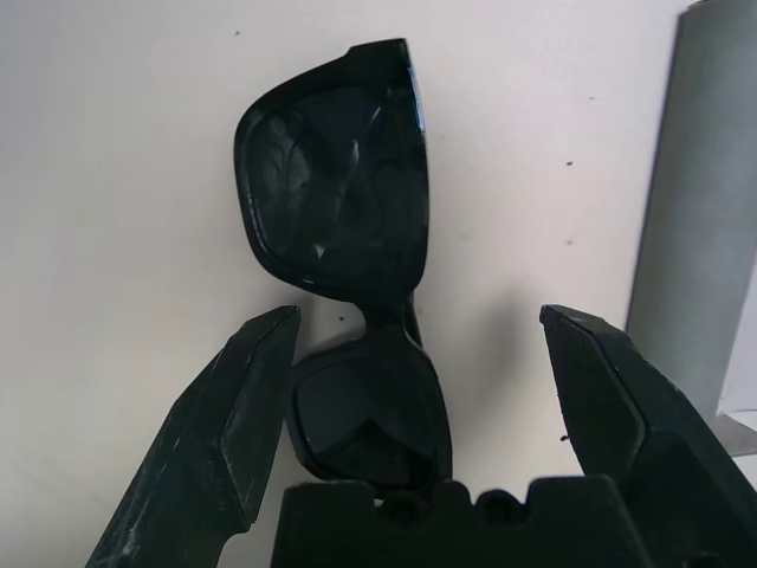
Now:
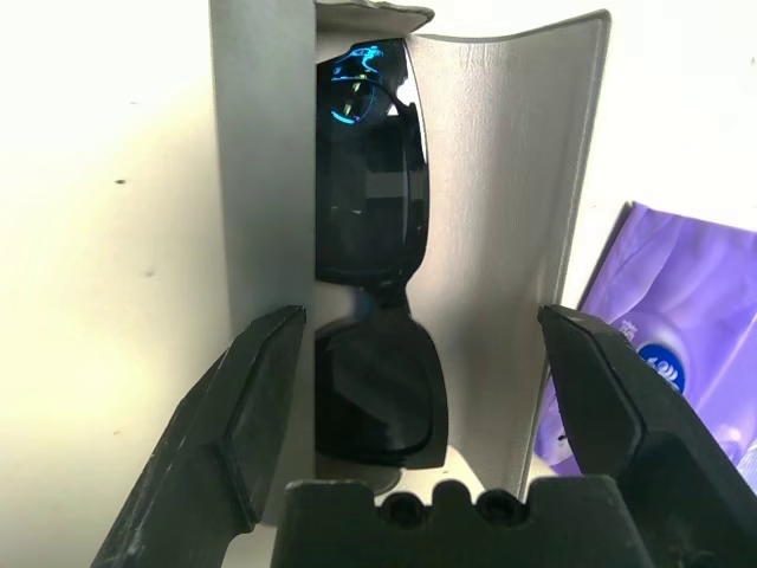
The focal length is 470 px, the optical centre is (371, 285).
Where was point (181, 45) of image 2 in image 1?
[637, 63]
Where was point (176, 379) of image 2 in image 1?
hidden
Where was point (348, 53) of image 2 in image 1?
moved
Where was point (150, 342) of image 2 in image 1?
hidden
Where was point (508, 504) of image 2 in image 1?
on the gripper
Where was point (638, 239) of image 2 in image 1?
out of view
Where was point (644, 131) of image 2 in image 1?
out of view
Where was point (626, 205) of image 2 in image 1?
out of view
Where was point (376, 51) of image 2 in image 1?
moved
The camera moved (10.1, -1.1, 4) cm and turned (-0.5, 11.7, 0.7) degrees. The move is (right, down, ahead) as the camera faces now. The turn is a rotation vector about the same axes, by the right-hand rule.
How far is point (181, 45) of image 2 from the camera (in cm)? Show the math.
Same point in image 1: (637, 63)
Lens distortion: small
Without the rotation = (637, 63) rotated by (0.5, -11.7, -0.7) degrees = (520, 75)
Shift in x = 520 - 181 = 339 px
Pixels from centre = 520 - 371 = 149 px
Depth = (focal length * move right - pixels from centre * move ahead) / shift = (470 * 10.1 - 149 * 4) / 339 = (4747 - 596) / 339 = 4151 / 339 = 12.2 cm
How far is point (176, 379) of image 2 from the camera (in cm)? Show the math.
Same point in image 1: hidden, so can't triangulate
Estimated depth ≈ 15.0 cm
